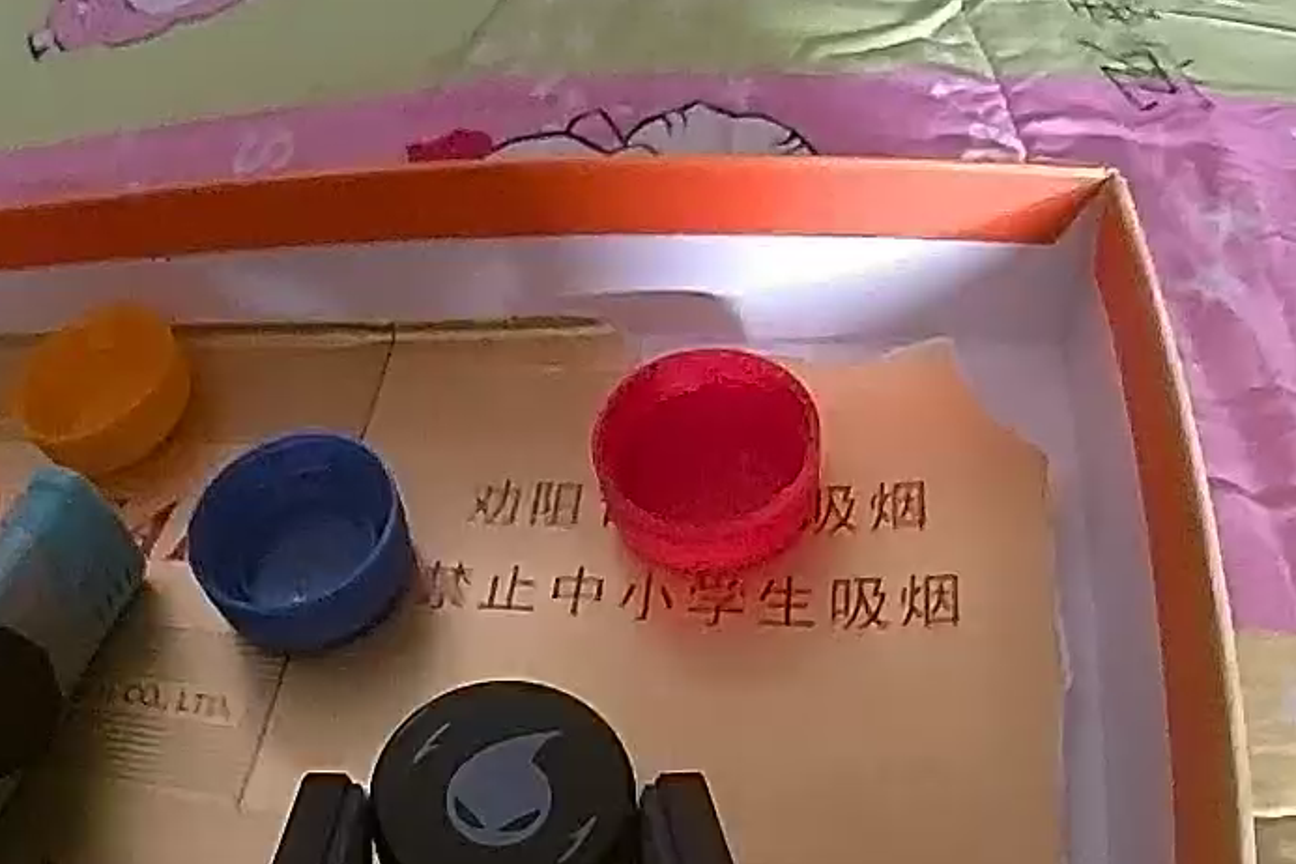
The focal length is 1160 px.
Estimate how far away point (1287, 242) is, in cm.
17.0
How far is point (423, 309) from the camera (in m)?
0.185
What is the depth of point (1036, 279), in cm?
14.9
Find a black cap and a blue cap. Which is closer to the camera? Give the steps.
Black cap: at (507, 812), depth ≈ 11.9 cm
Blue cap: at (294, 539), depth ≈ 15.8 cm
Comparison: 11.9 < 15.8
Closer to the camera: black cap
